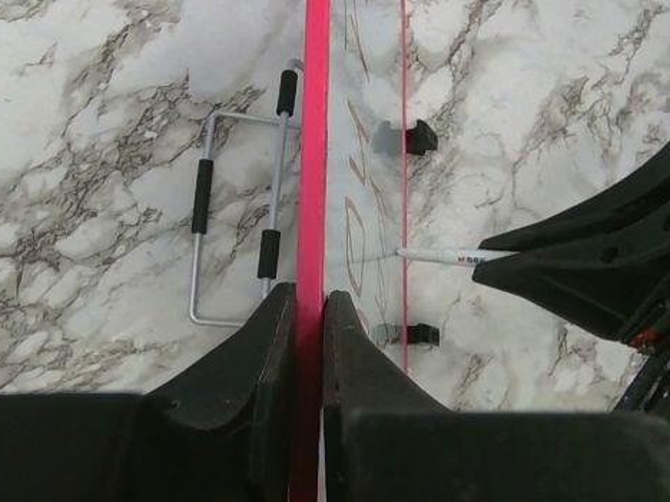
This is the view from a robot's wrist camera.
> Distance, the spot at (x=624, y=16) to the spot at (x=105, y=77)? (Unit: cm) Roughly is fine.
A straight line from the spot at (x=624, y=16) to the spot at (x=105, y=77) would be 49 centimetres long.
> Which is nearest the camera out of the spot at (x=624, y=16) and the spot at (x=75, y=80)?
In the comparison between the spot at (x=624, y=16) and the spot at (x=75, y=80), the closer to the camera is the spot at (x=75, y=80).
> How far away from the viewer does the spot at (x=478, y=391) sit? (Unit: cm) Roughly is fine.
Looking through the camera, the spot at (x=478, y=391) is about 43 centimetres away.
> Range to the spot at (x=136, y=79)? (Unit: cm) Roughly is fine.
The spot at (x=136, y=79) is at a depth of 39 centimetres.
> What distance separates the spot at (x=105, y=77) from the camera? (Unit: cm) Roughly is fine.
The camera is separated from the spot at (x=105, y=77) by 39 centimetres.
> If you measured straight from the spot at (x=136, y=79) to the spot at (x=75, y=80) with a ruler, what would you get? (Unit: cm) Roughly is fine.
The direct distance between the spot at (x=136, y=79) and the spot at (x=75, y=80) works out to 4 centimetres.
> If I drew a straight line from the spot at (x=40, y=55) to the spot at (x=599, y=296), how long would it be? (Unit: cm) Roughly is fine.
The segment joining the spot at (x=40, y=55) and the spot at (x=599, y=296) has a length of 38 centimetres.
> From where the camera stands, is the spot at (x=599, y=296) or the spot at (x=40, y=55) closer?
Between the spot at (x=40, y=55) and the spot at (x=599, y=296), the nearer to the camera turns out to be the spot at (x=599, y=296).
